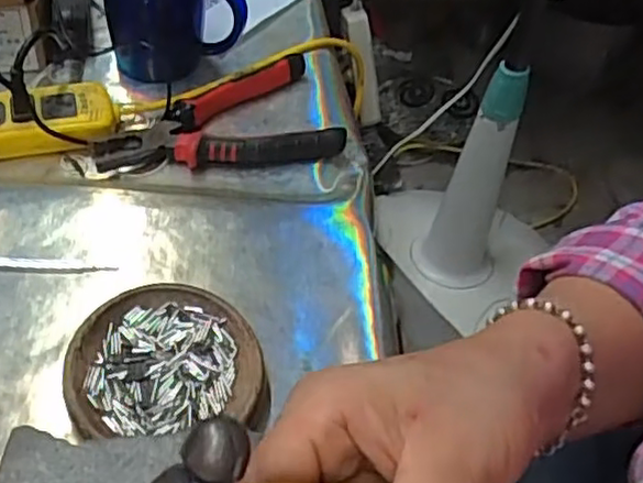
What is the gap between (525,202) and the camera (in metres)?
1.312

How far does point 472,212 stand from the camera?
1.055 meters

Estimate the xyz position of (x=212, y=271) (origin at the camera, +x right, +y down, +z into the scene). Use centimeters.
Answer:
(-7.3, 2.0, 48.1)

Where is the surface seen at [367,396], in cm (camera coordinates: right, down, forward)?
(1.4, 5.2, 25.7)

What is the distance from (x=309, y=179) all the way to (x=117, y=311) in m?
0.194

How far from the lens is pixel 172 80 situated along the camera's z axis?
25.04 inches

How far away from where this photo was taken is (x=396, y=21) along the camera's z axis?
146.1 centimetres

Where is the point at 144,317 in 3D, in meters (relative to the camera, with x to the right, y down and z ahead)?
(-0.109, 0.047, 0.439)

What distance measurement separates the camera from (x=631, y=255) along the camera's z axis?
383 mm

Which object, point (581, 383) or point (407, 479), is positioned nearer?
point (407, 479)

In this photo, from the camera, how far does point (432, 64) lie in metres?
1.533

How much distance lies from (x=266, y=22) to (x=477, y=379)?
1.705ft

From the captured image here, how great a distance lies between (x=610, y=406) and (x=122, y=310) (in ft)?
0.853

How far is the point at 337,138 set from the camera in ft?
1.917

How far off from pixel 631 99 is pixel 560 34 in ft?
0.672

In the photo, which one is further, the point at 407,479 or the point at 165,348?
the point at 165,348

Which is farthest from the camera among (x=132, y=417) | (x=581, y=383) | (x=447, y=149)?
(x=447, y=149)

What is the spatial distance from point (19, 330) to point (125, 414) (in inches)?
3.76

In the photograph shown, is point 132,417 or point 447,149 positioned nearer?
point 132,417

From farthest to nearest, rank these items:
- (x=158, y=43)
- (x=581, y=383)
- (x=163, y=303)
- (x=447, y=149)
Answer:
(x=447, y=149)
(x=158, y=43)
(x=163, y=303)
(x=581, y=383)

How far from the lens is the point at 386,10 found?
1412mm

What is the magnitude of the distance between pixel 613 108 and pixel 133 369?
1304 millimetres

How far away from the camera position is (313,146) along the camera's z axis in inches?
22.77
